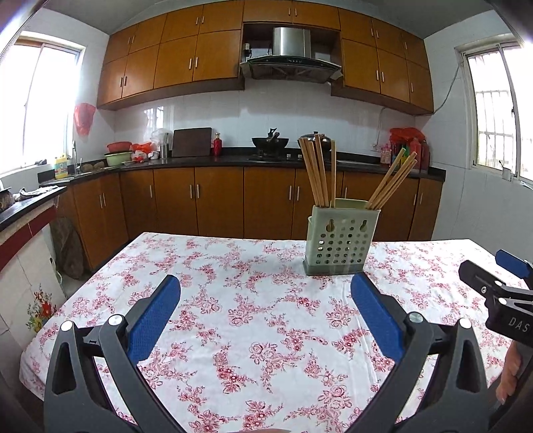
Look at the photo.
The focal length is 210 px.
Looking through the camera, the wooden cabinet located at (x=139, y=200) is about 1.521 m away.
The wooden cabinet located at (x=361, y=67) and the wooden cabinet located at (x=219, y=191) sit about 1.667 m from each other.
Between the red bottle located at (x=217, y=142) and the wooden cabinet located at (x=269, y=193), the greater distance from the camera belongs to the red bottle.
